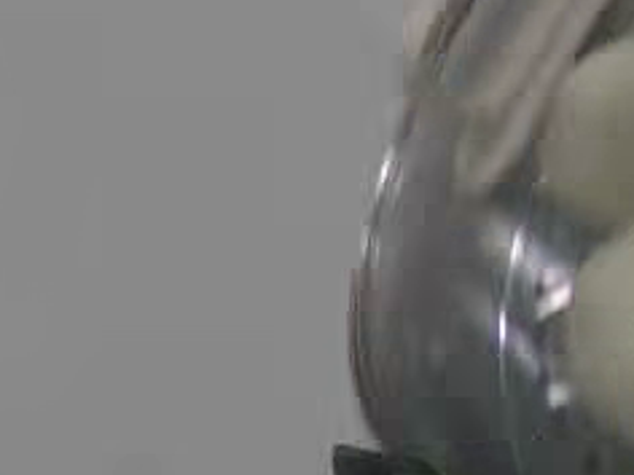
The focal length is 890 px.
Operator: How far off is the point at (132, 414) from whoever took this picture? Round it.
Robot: Around 59 centimeters.
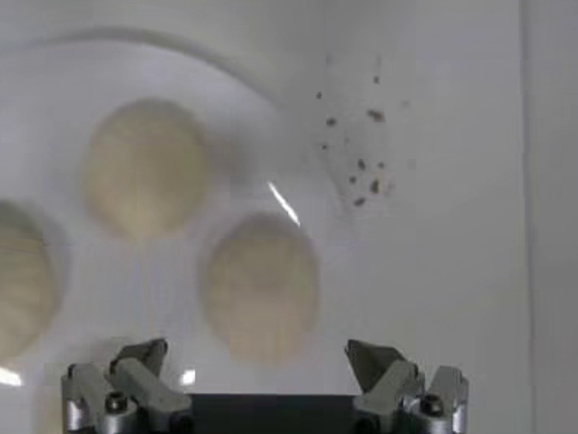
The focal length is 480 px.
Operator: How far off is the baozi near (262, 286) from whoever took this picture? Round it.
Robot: Around 33 centimeters.
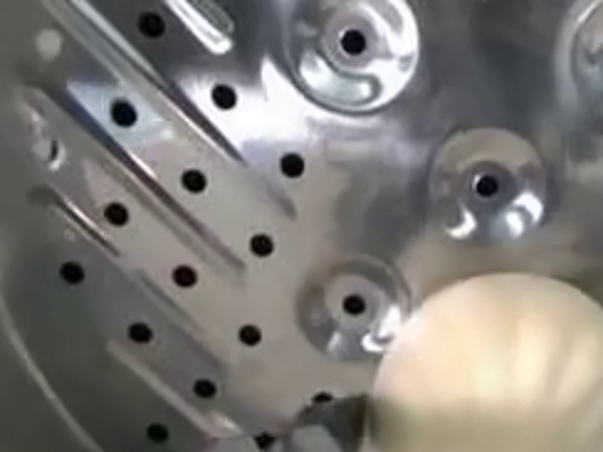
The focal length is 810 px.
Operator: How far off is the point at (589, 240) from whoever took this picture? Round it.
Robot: Around 22 centimeters.
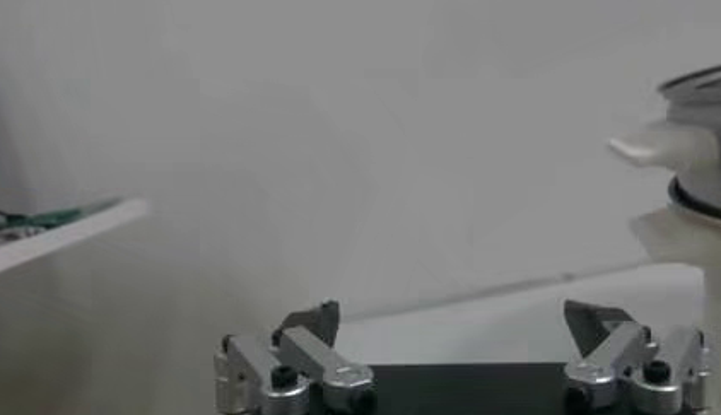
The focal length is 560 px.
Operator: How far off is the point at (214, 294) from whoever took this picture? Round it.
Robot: Around 76 centimeters.
